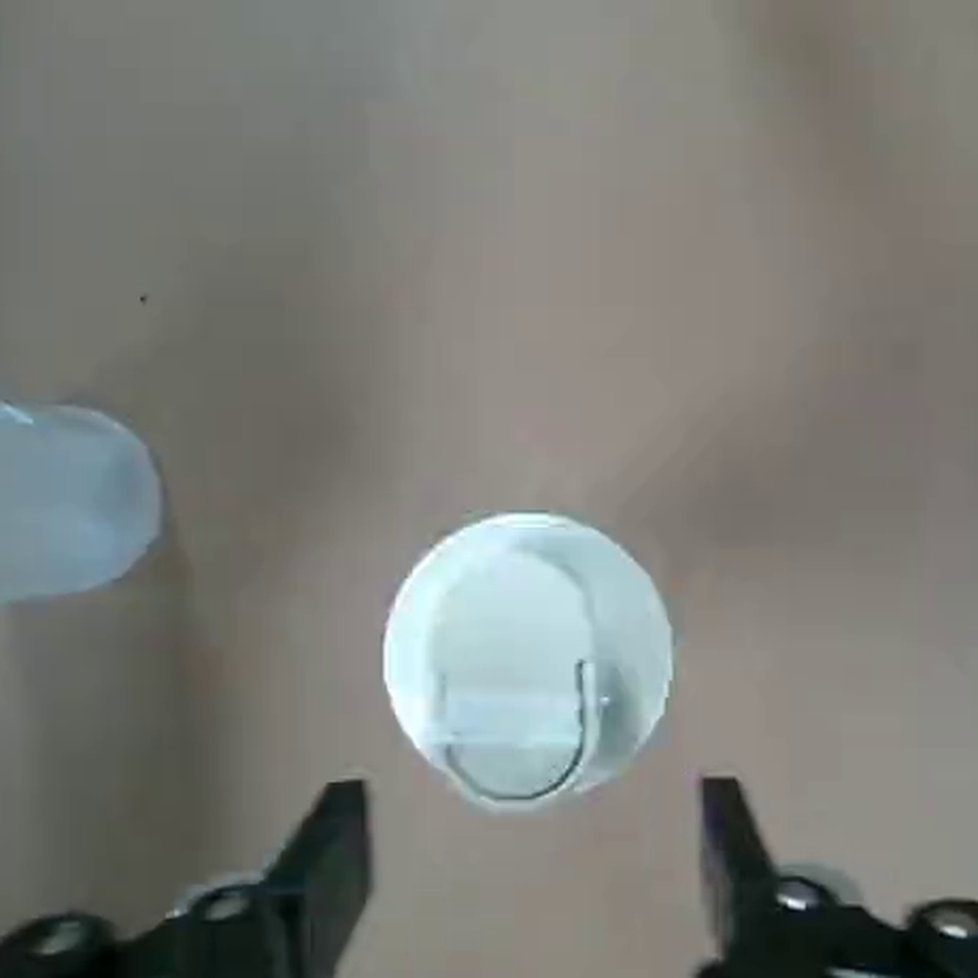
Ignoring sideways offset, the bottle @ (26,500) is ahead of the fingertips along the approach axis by 161 millimetres.
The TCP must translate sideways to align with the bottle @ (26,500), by 205 millimetres to the left.
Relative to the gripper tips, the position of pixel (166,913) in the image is lower.
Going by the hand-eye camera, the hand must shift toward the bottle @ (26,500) up.
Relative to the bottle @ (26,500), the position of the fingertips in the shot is lower.
